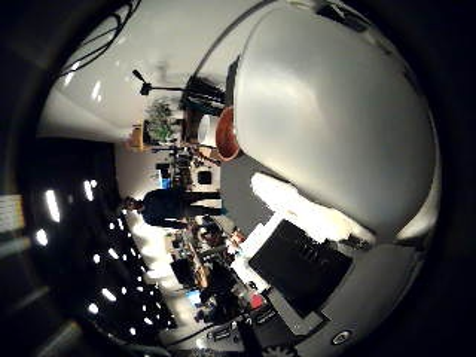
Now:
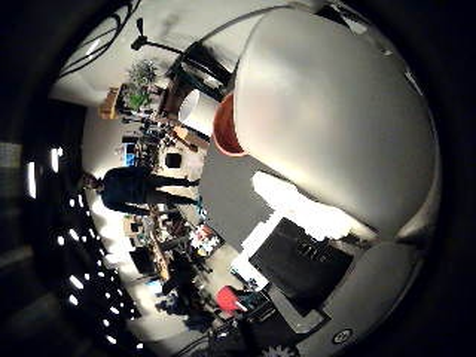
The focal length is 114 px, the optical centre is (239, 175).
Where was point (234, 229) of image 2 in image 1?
[247, 221]
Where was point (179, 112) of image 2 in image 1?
[197, 135]
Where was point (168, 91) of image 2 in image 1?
[185, 120]
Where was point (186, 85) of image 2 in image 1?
[198, 112]
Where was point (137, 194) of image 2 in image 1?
[175, 209]
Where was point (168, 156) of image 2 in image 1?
[199, 175]
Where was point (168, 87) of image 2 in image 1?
[184, 117]
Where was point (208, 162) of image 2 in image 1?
[223, 171]
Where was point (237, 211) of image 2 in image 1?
[247, 205]
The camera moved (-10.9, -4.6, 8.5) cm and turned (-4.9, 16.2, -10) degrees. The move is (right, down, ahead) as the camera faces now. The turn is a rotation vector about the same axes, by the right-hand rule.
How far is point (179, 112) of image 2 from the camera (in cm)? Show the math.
In image 1: (197, 135)
Lens distortion: too large to triangulate
Depth: about 82.7 cm
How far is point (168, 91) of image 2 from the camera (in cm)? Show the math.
In image 1: (185, 120)
Lens distortion: too large to triangulate
Depth: about 70.8 cm
